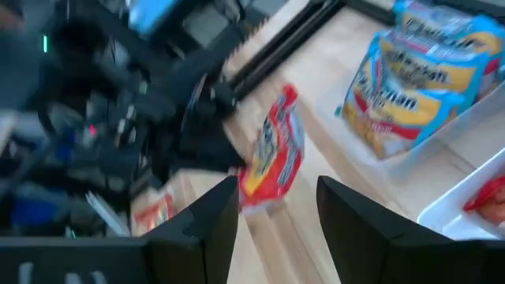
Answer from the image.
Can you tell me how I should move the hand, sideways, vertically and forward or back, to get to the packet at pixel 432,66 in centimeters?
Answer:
The TCP reaches the packet at pixel 432,66 after a tool-frame translation of 18 cm to the right, 4 cm up and 19 cm forward.
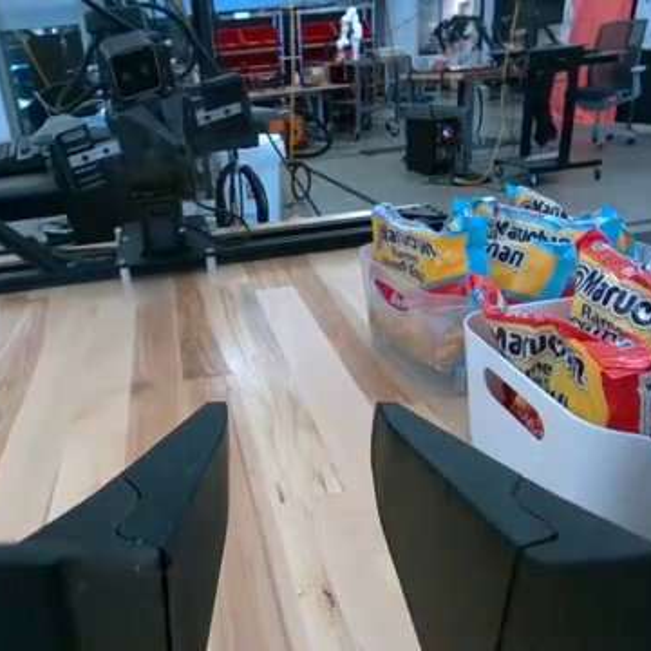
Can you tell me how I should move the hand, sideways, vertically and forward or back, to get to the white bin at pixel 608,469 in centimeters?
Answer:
The TCP reaches the white bin at pixel 608,469 after a tool-frame translation of 15 cm to the right, 9 cm down and 12 cm forward.
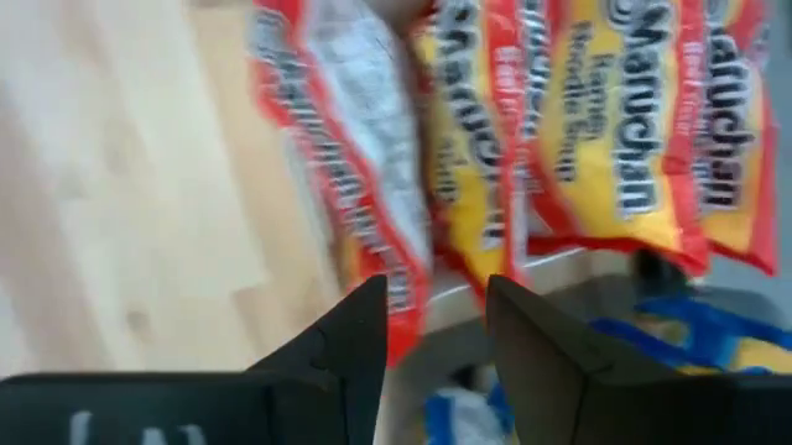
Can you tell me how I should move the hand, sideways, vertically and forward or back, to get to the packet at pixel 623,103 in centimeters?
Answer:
The TCP reaches the packet at pixel 623,103 after a tool-frame translation of 7 cm to the right, 5 cm up and 5 cm forward.
